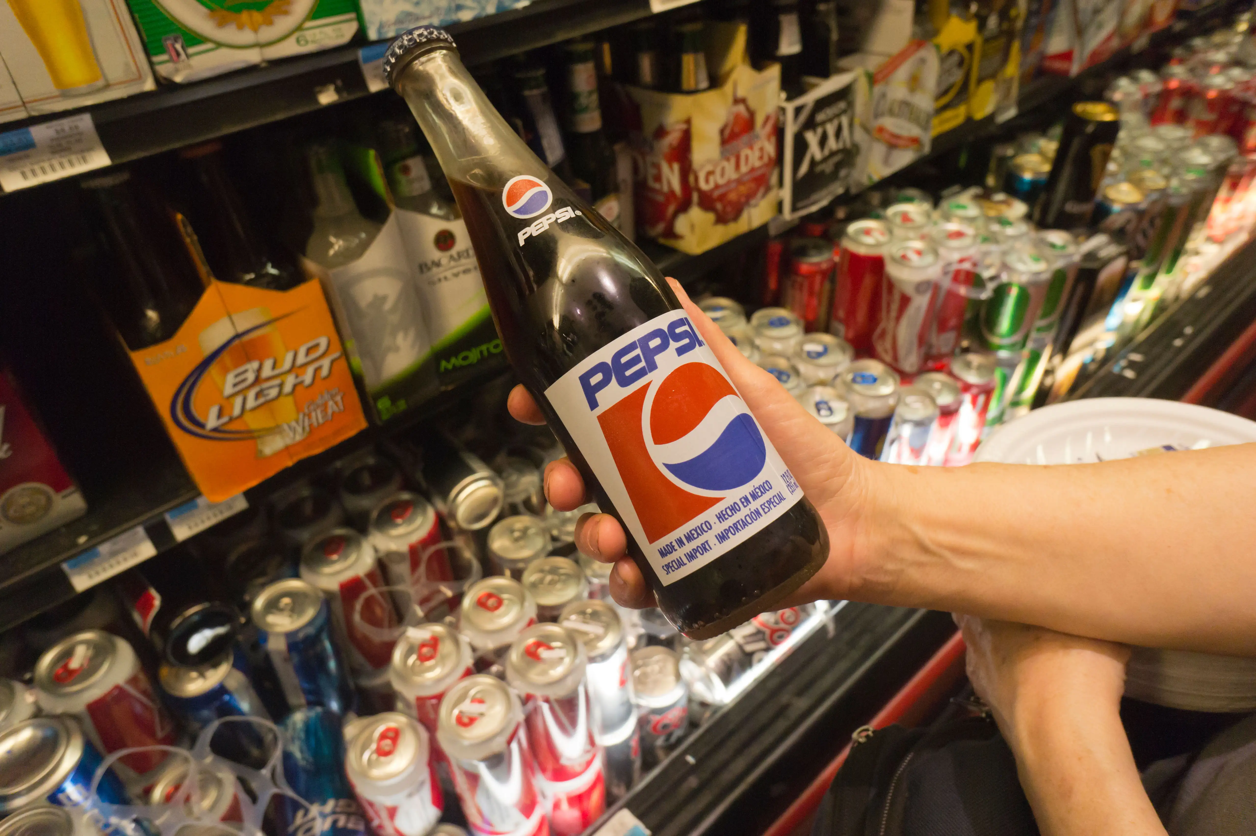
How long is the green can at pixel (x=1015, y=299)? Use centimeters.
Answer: 10.0 cm
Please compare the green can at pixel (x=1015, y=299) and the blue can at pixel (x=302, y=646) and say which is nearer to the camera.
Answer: the blue can
